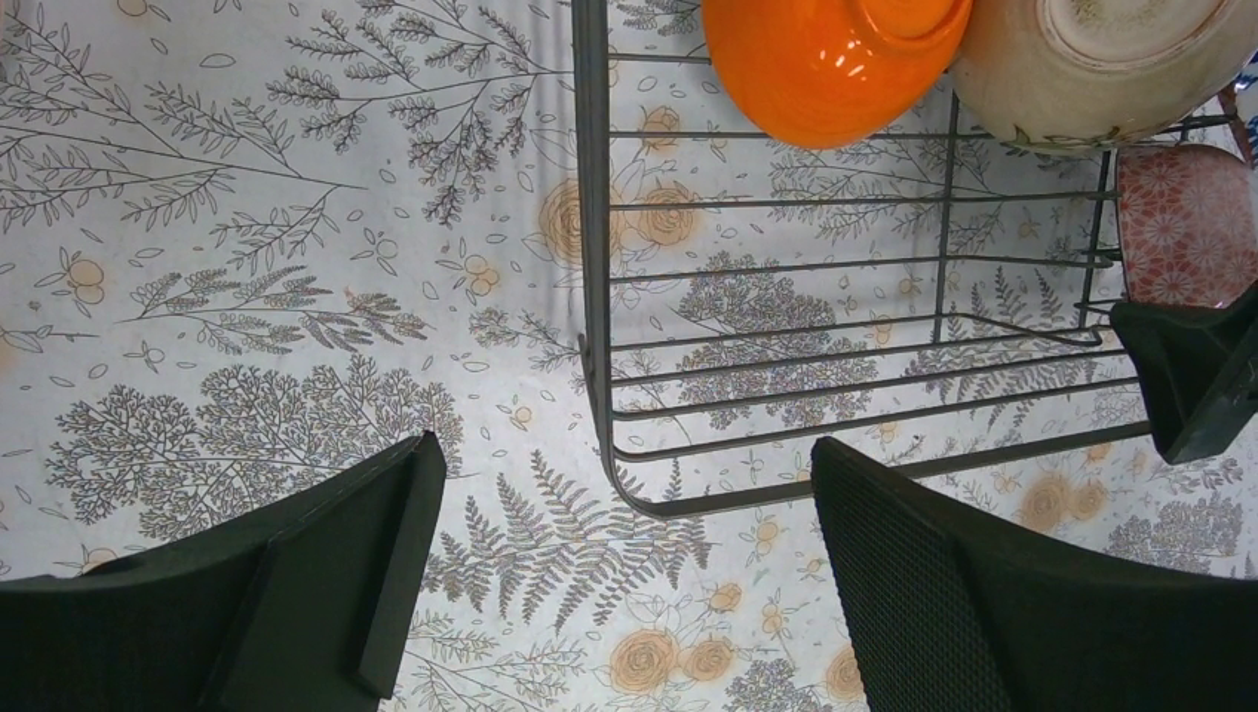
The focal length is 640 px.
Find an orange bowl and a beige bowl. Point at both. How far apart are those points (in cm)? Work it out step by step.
Orange bowl: at (827, 66), depth ≈ 24.0 cm
Beige bowl: at (1080, 73), depth ≈ 23.6 cm
Offset in the image plane ≈ 9.4 cm
Depth offset = 24.0 - 23.6 = 0.4 cm
Total distance = sqrt(offset in the image plane^2 + depth offset^2) = sqrt(9.4^2 + 0.4^2) = 9.4 cm
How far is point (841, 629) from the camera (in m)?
0.391
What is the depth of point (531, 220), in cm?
28.2
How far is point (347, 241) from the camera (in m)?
0.260
